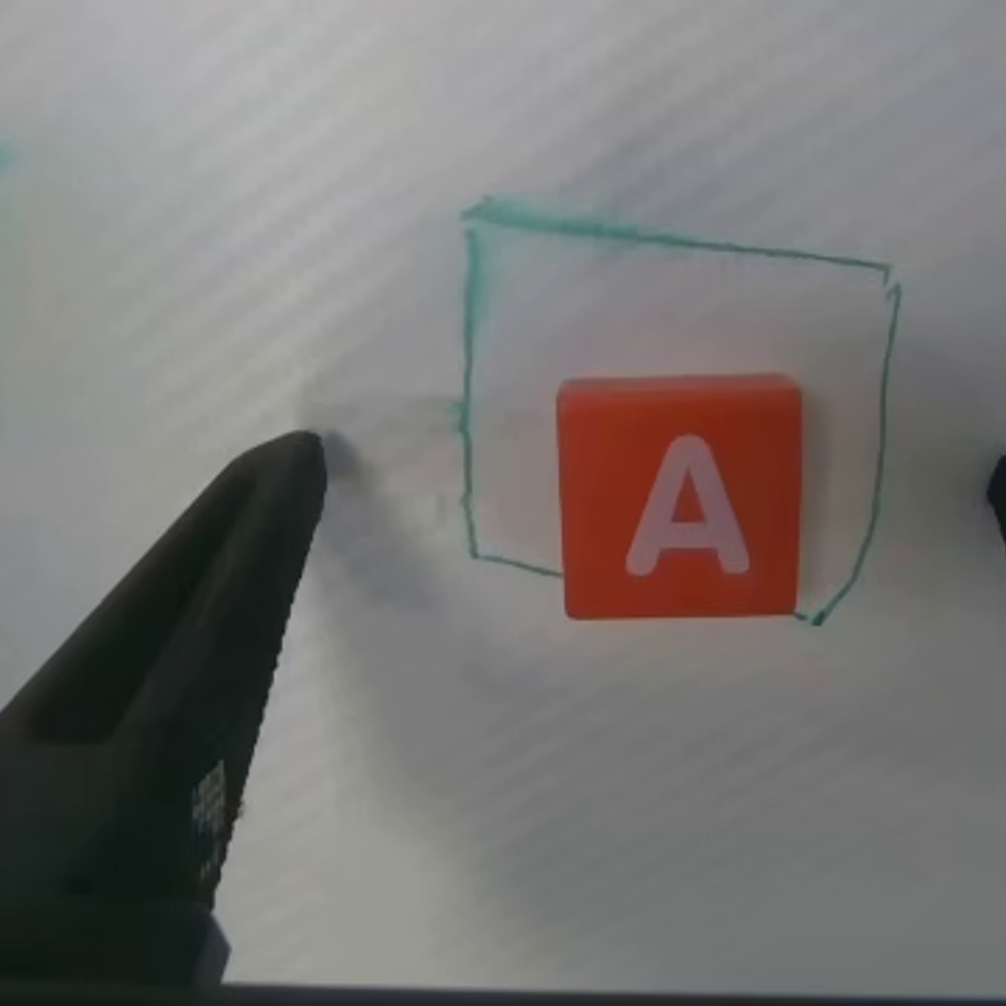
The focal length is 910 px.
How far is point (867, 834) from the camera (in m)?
0.140
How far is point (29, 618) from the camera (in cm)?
13.6
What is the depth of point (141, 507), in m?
0.130
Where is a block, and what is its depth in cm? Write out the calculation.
Location: (677, 445)
Edge pixels: (678, 379), (683, 616)
Size in the image = √((683 - 678)² + (616 - 379)²) = 237 px
Real size ≈ 3.0 cm
Depth = focal length · real size / size in the image = 910 · 3.0 / 237 = 11.5 cm
